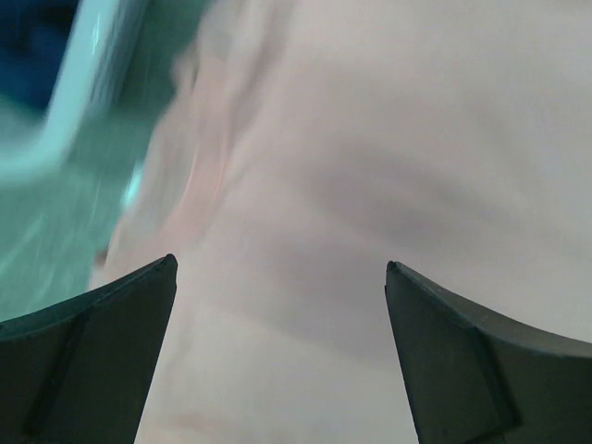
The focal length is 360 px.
From the fingertips, the distance to the pink cloth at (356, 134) comes to 6 in.
